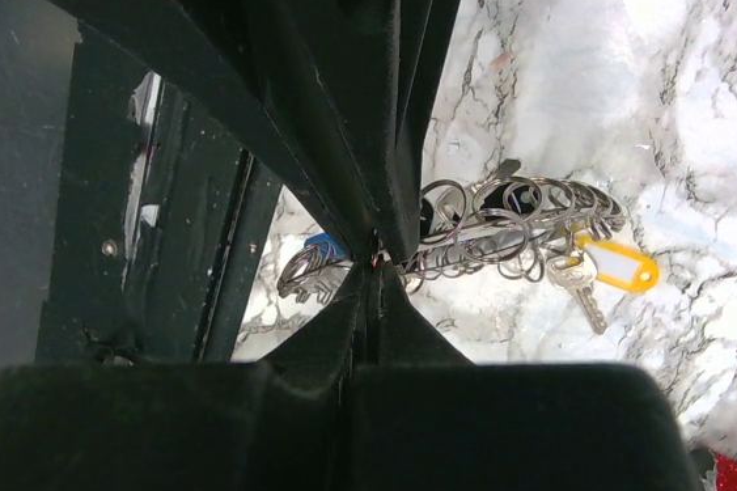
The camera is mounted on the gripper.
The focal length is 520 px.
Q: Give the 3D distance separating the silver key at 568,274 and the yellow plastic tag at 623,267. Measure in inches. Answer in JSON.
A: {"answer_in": 1.1}
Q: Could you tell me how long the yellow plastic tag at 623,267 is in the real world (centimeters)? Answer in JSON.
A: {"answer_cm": 4.1}
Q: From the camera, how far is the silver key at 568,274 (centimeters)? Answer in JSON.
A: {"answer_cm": 27.9}
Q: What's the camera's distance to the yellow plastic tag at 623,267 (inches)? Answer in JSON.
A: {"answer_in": 10.8}
